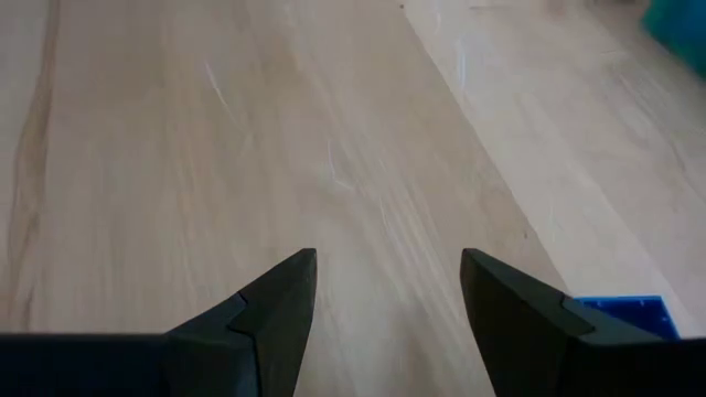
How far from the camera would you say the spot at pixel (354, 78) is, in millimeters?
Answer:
187
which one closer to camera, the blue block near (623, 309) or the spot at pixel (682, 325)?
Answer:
blue block near (623, 309)
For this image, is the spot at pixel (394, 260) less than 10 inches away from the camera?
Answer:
yes
